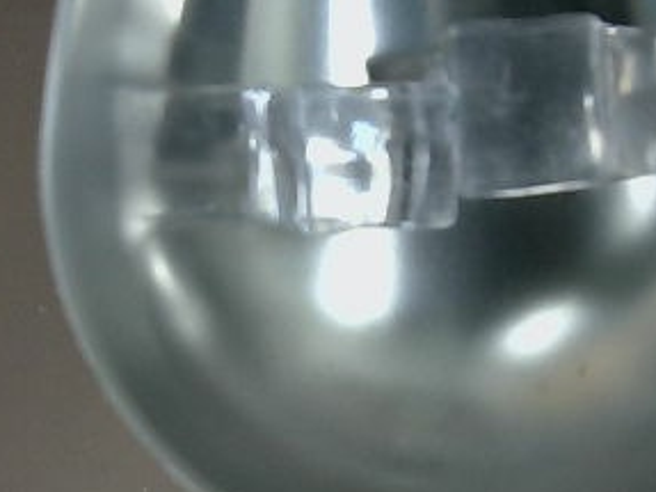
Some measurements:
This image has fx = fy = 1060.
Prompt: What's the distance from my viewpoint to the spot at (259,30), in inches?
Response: Around 4.7in

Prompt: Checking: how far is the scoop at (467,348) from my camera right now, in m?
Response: Around 0.109m

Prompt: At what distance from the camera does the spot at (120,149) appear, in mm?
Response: Around 118mm

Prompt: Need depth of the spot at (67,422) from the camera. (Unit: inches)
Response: Around 13.4in

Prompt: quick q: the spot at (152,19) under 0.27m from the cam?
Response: Yep

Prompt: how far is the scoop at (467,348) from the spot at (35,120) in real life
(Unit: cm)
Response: Around 22.4cm

